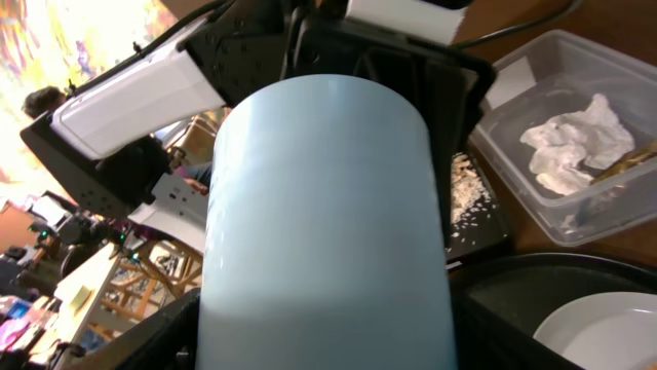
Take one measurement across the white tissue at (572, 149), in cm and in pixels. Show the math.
True size ≈ 13.4 cm
Endpoints: (532, 171), (621, 125)
Size in pixels = √((621 − 532)² + (171 − 125)²) = 100 px
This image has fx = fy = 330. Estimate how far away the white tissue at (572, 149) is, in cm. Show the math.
Depth = focal length × true size / size in pixels = 330 × 13.4 / 100 = 44.2 cm
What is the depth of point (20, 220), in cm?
264.9
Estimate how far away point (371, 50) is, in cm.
13.2
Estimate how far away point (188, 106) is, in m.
0.280
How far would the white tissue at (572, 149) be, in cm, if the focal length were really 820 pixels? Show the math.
Depth = focal length × true size / size in pixels = 820 × 13.4 / 100 = 109.9 cm
